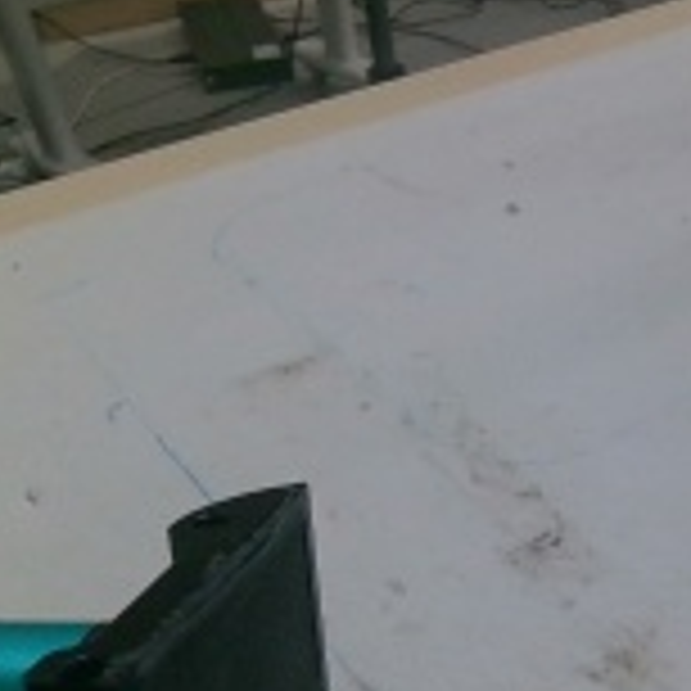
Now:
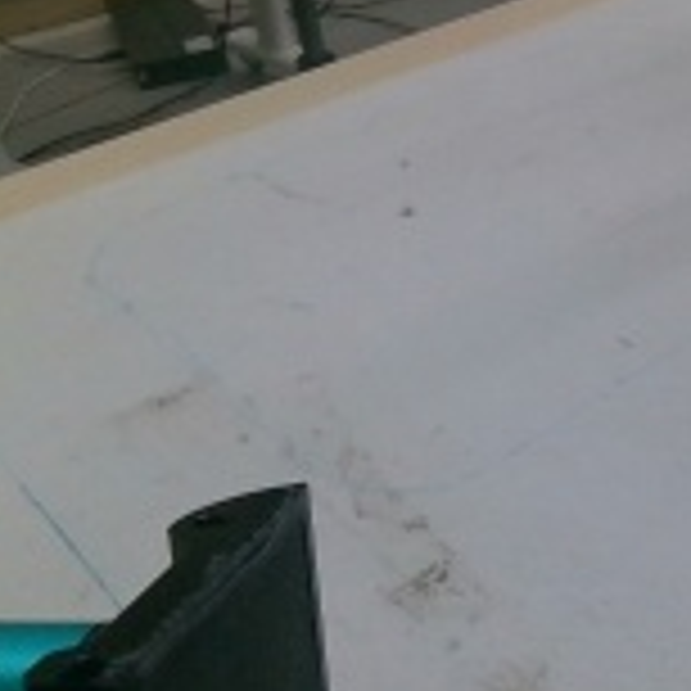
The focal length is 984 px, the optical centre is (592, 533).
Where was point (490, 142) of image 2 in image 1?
[589, 149]
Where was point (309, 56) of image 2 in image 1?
[381, 68]
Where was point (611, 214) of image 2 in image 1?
out of view
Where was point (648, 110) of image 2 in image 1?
out of view
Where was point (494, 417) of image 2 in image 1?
[601, 401]
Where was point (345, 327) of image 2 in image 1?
[457, 311]
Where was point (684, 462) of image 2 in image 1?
out of view
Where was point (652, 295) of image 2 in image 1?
out of view
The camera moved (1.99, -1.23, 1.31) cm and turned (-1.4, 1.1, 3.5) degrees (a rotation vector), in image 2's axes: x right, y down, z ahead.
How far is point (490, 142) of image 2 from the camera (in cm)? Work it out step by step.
Match in image 1: (589, 149)
Lens distortion: small
Corrected for the turn = (589, 149) rotated by (1.4, -1.1, -3.5) degrees = (546, 122)
Shift in x = 546 - 490 = 56 px
Pixels from centre = 546 - 592 = -46 px
Depth = (focal length * move right - pixels from centre * move ahead) / shift = (984 * 1.99 - (-46) * 1.31) / 56 = (1958.16 - (-60.26)) / 56 = 2018.42 / 56 = 36.0 cm
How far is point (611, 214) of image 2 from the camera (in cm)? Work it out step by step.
Match in image 1: out of view, so can't triangulate
Depth: about 32.0 cm
